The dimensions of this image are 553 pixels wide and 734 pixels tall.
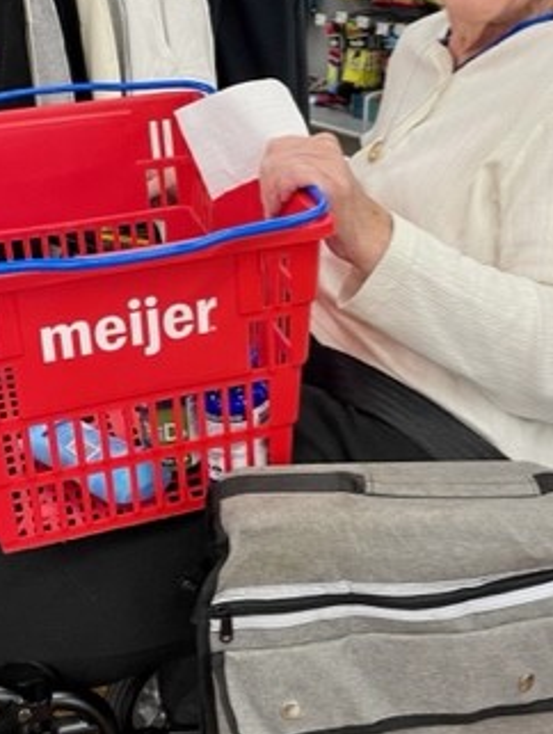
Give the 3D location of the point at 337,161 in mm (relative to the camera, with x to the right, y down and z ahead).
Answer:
(60, -205, 1047)

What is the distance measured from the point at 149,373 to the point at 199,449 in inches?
4.4

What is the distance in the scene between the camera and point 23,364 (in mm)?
920

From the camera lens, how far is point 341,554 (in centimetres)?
98

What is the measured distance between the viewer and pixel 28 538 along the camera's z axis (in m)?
1.04

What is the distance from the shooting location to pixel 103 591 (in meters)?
1.14

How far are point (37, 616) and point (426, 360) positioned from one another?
1.70 ft

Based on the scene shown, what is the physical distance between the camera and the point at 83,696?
1166 mm

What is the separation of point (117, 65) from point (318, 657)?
1.41 m

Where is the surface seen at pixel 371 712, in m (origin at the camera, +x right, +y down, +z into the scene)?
(0.09, 0.31, 1.02)

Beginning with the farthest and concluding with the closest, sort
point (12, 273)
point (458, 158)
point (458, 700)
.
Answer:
point (458, 158) → point (458, 700) → point (12, 273)

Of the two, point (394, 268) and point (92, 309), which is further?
point (394, 268)

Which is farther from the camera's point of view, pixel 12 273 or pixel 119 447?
pixel 119 447

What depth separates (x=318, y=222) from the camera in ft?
3.08

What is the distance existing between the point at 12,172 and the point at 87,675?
594 mm

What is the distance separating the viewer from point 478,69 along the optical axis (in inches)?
52.2

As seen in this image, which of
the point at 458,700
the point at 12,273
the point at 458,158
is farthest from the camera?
the point at 458,158

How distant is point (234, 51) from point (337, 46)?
2290mm

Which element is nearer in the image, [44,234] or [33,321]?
[33,321]

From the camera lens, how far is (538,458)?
1.25 metres

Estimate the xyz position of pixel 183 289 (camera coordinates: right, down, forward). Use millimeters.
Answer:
(-82, -69, 944)

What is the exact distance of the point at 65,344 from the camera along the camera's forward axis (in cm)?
93
